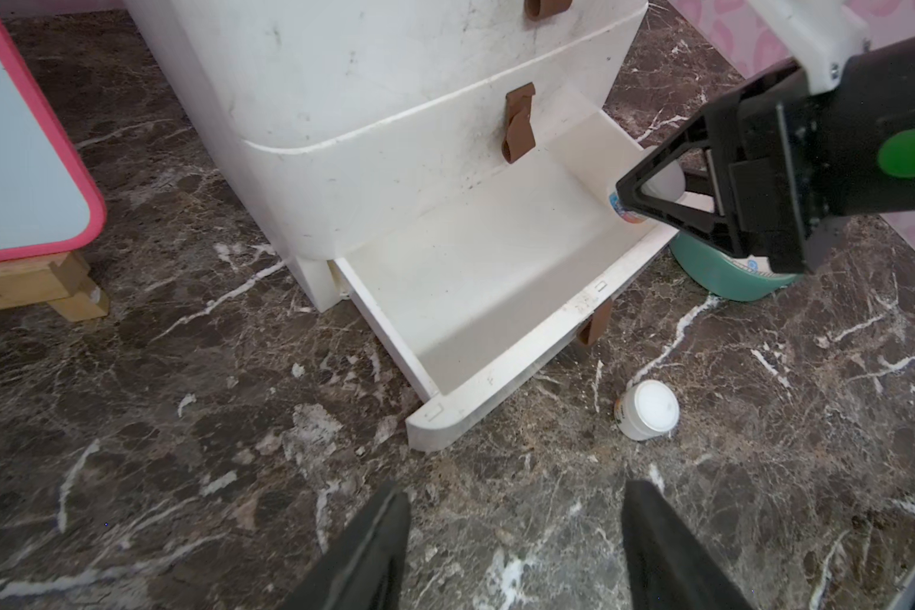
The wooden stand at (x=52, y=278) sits 0.20 m from the camera.
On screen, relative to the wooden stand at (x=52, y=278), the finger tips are lower.
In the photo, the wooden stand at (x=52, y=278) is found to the left of the gripper.
